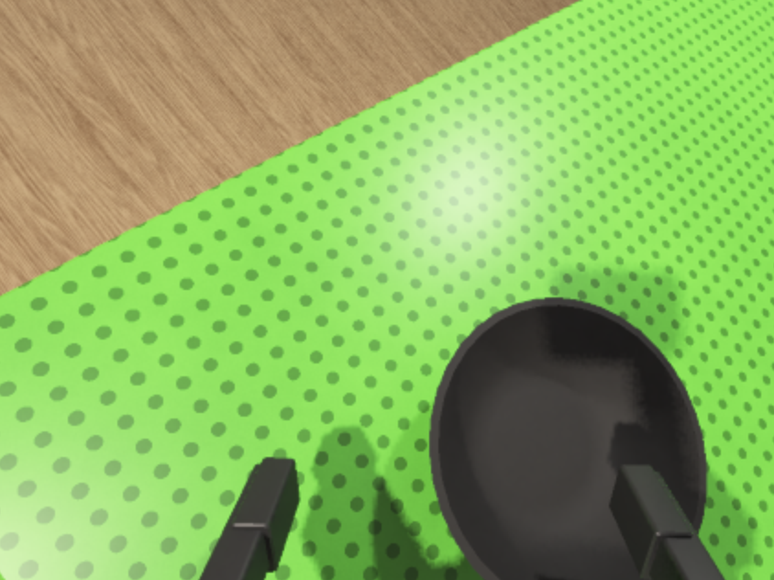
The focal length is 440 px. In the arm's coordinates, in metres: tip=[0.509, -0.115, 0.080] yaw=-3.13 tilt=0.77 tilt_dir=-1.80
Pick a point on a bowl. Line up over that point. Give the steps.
Bowl: pixel (558, 454)
Going straight down, the gripper lands at: (445, 479)
Gap right in the image ≈ 0.051 m
Gap up in the image ≈ 0.008 m
Image right, in the arm's axes = (cos(yaw), sin(yaw)) = (cos(-3.13), sin(-3.13)) = (-1.000, -0.012)
Image up, in the arm's axes = (-sin(yaw), cos(yaw)) = (0.012, -1.000)
Move = gap right × image right + gap up × image up = 0.051 × (-1.000, -0.012) + 0.008 × (0.012, -1.000) = (-0.051, -0.009) m
Goal = tip + move = (0.509, -0.115) + (-0.051, -0.009) = (0.458, -0.124) m
Length of the move = √((-0.051)² + (-0.009)²) = 0.052 m
Lined up to begin with (within 0.02 m)? 0.052 ≥ 0.02, so no
